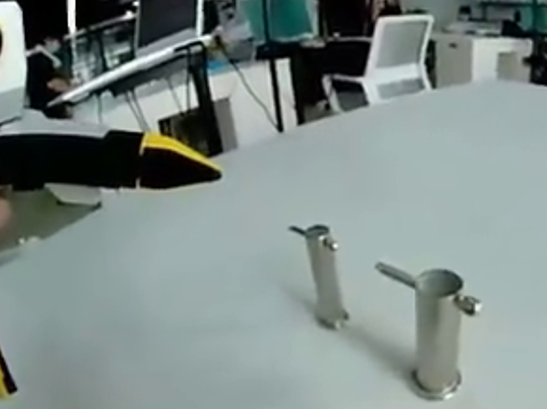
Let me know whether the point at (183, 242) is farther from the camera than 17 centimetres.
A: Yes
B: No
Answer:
A: Yes
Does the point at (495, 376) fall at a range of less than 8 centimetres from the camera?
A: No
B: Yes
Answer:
A: No
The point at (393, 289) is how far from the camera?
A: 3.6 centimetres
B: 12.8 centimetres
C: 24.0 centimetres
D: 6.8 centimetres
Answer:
C: 24.0 centimetres
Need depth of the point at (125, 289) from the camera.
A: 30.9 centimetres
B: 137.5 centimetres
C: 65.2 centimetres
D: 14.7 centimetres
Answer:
A: 30.9 centimetres
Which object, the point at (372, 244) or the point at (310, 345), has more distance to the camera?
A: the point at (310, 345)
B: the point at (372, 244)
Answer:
B: the point at (372, 244)
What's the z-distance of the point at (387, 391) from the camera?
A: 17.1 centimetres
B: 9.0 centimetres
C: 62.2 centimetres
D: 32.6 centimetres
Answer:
A: 17.1 centimetres
